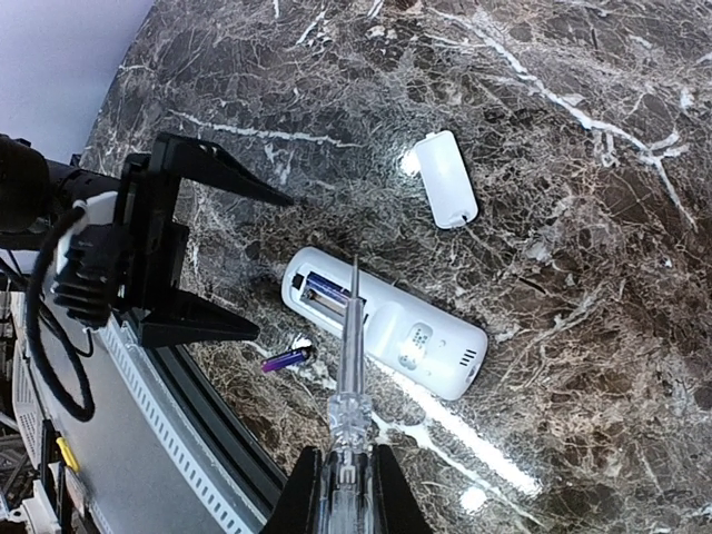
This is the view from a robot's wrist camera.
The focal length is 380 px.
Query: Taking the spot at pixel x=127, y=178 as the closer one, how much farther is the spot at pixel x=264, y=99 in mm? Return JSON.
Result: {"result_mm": 120}
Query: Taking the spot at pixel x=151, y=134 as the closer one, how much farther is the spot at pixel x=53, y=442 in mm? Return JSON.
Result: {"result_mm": 162}
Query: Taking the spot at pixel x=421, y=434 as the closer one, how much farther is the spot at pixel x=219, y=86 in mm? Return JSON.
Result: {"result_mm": 124}
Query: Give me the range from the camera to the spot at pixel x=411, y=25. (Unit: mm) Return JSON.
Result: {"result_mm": 242}
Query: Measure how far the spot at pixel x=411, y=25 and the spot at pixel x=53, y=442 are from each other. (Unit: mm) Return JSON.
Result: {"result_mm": 912}
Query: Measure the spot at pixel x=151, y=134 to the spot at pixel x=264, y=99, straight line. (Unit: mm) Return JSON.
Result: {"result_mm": 196}
